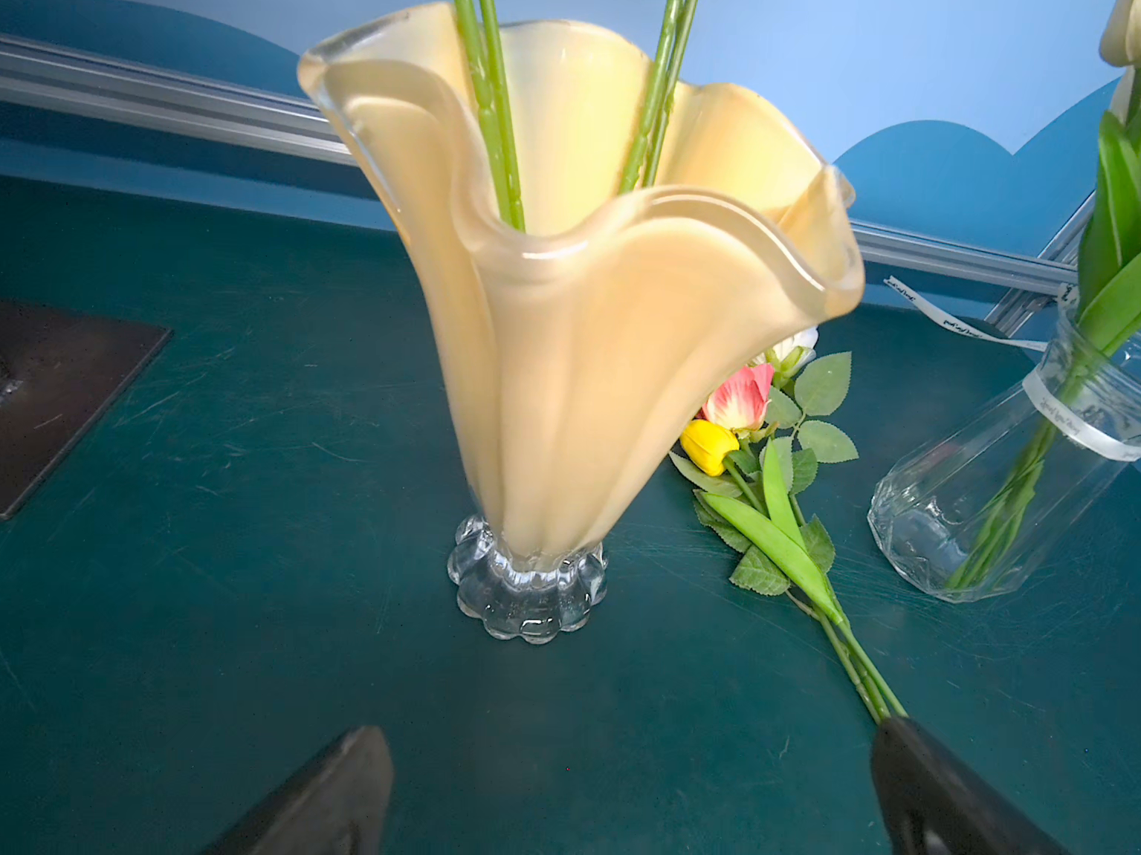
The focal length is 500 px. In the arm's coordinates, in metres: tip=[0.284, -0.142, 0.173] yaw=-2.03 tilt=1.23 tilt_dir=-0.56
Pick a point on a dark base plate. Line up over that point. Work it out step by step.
Dark base plate: pixel (44, 396)
Going straight down, the gripper lands at: (525, 838)
Offset right in the picture ≈ -0.278 m
Offset up in the picture ≈ 0.168 m
Picture right, in the arm's axes = (cos(yaw), sin(yaw)) = (cos(-2.03), sin(-2.03)) = (-0.443, -0.896)
Picture up, in the arm's axes = (-sin(yaw), cos(yaw)) = (0.896, -0.443)
Move = offset right × picture right + offset up × picture up = -0.278 × (-0.443, -0.896) + 0.168 × (0.896, -0.443) = (0.274, 0.175) m
New position = tip + move = (0.284, -0.142) + (0.274, 0.175) = (0.558, 0.033) m
Length of the move = √(0.274² + 0.175²) = 0.325 m
Lined up before moving (within 0.02 m)? 0.325 ≥ 0.02, so no
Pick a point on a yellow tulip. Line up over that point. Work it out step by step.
Yellow tulip: pixel (708, 447)
Going straight down, the gripper lands at: (525, 838)
Offset right in the picture ≈ 0.092 m
Offset up in the picture ≈ 0.202 m
Picture right, in the arm's axes = (cos(yaw), sin(yaw)) = (cos(-2.03), sin(-2.03)) = (-0.443, -0.896)
Picture up, in the arm's axes = (-sin(yaw), cos(yaw)) = (0.896, -0.443)
Move = offset right × picture right + offset up × picture up = 0.092 × (-0.443, -0.896) + 0.202 × (0.896, -0.443) = (0.140, -0.172) m
New position = tip + move = (0.284, -0.142) + (0.140, -0.172) = (0.424, -0.314) m
Length of the move = √(0.140² + (-0.172)²) = 0.222 m
Lined up before moving (within 0.02 m)? 0.222 ≥ 0.02, so no
